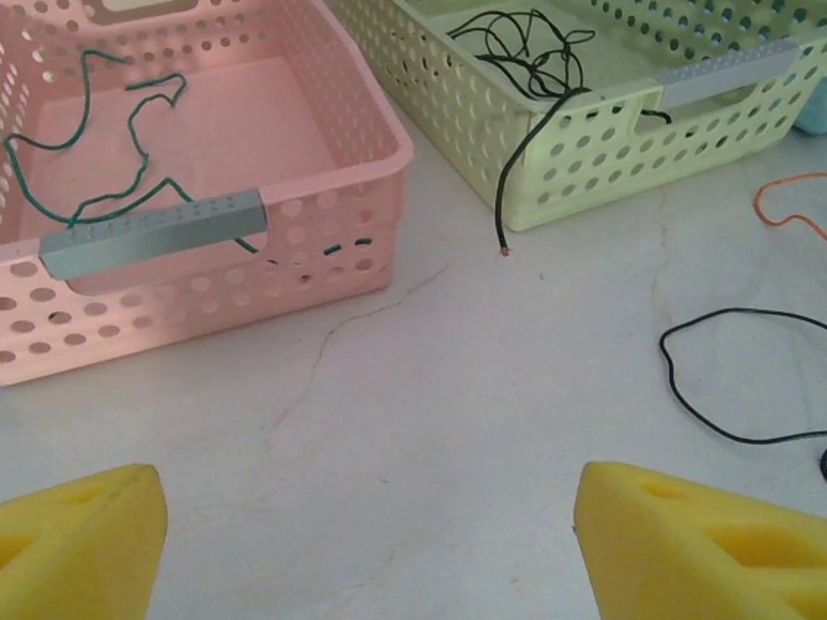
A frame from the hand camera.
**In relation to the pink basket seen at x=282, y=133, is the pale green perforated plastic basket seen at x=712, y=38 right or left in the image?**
right

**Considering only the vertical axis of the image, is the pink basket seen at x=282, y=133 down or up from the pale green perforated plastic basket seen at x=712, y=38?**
down

